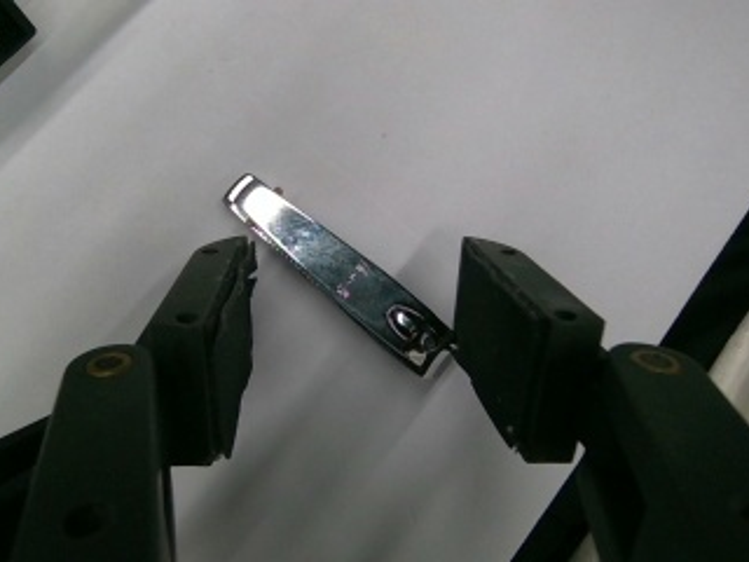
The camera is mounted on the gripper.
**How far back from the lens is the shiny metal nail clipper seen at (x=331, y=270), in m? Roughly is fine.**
Close to 0.11 m.

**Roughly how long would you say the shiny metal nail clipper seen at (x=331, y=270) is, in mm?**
My estimate is 56 mm.

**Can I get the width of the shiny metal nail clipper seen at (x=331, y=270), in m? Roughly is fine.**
About 0.01 m.

